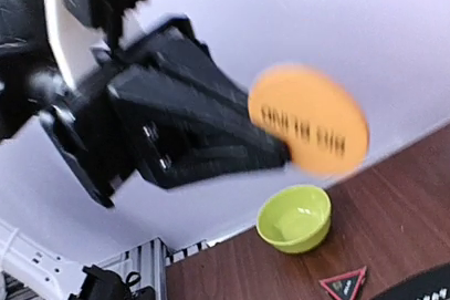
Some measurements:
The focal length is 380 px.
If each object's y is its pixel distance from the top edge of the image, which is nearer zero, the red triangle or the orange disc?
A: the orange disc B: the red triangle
A
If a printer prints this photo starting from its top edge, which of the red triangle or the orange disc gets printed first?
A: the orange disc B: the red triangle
A
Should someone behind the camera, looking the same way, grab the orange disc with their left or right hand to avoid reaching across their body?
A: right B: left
A
